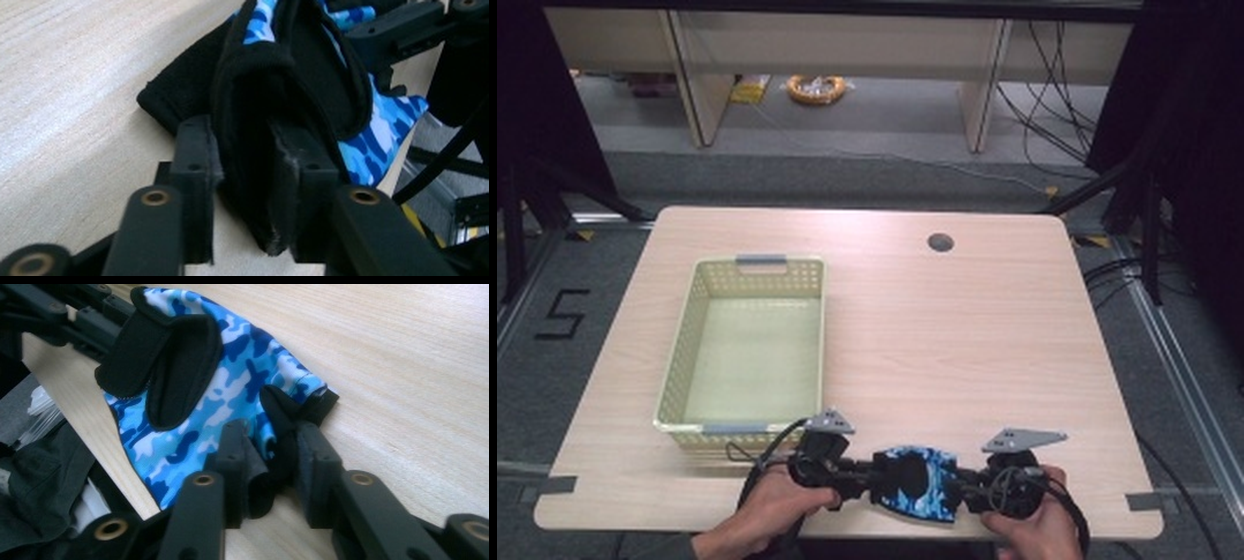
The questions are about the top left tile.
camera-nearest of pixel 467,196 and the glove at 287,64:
the glove at 287,64
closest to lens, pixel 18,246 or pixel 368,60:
pixel 18,246
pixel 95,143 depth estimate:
97 mm
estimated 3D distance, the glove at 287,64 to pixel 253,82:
10 mm
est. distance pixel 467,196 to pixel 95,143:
1481 mm
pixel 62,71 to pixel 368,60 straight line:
115 mm
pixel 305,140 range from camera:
83 mm
